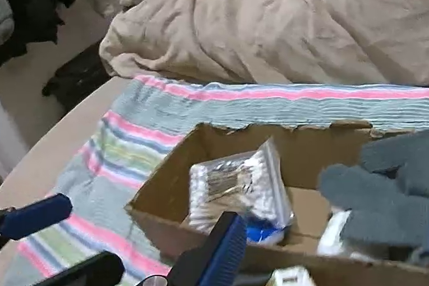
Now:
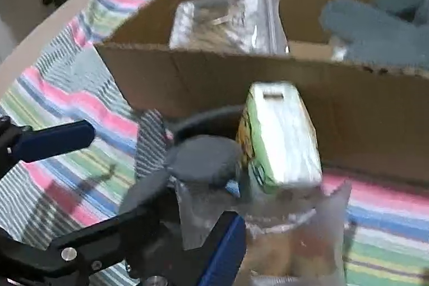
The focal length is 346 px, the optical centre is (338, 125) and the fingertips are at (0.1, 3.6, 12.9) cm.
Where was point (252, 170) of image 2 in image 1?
out of view
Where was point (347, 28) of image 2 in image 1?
[340, 197]
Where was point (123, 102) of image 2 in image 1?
[150, 245]
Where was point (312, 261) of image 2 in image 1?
out of view
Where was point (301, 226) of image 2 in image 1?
out of view
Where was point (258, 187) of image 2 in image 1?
out of view
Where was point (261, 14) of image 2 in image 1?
[266, 178]
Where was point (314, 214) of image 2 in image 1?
out of view
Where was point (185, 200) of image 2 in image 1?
out of view
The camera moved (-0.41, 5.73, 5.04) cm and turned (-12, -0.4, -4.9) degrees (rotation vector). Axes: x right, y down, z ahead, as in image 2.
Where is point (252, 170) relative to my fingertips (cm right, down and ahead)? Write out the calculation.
In image 1: out of view, so can't triangulate
Depth ≈ 13.9 cm
Right of the camera = (x - centre x) × depth / focal length = (252 - 338) × 13.9 / 346 = -3.5 cm
Down from the camera = (y - centre y) × depth / focal length = (170 - 125) × 13.9 / 346 = 1.8 cm
Offset = (right, down, depth) - fingertips = (-3.5, 1.8, 13.9) - (0.1, 3.6, 12.9) = (-3.6, -1.8, 1.0) cm
Is that point where the fingertips would close? maybe
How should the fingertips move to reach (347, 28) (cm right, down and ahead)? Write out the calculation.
In image 1: (340, 197)
Lens distortion: small
Without the rotation = (340, 197) rotated by (12, 0.4, 4.9) degrees = (339, 124)
Parallax in y = 124 - 28 = 96 px
Pixels from centre = 124 - 125 = -1 px
Depth = (focal length × move down - pixels from centre × move ahead) / parallax = (346 × 5.73 - (-1) × 5.04) / 96 = (1982.58 - (-5.04)) / 96 = 1987.62 / 96 = 20.7 cm
Right of the camera ≈ 0.6 cm
Down from the camera ≈ -6.0 cm
Offset = (right, down, depth) - fingertips = (0.6, -6.0, 20.7) - (0.1, 3.6, 12.9) = (0.5, -9.6, 7.8) cm
Is that point where the fingertips would close? no
